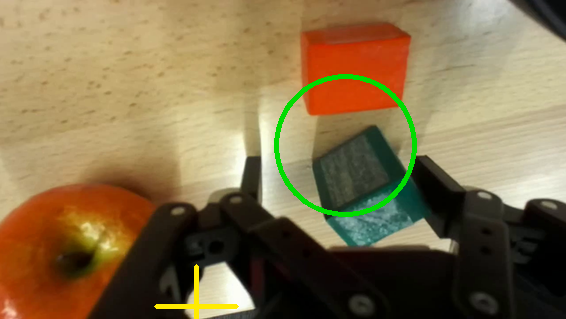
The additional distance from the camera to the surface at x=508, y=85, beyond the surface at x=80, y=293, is 3 cm.
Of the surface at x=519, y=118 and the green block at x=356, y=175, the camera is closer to the green block at x=356, y=175.
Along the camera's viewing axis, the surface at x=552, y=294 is 10 cm out.
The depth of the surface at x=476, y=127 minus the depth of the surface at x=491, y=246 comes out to 7 cm.
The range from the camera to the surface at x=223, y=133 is 15 cm.
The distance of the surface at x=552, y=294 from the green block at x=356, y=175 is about 7 cm.
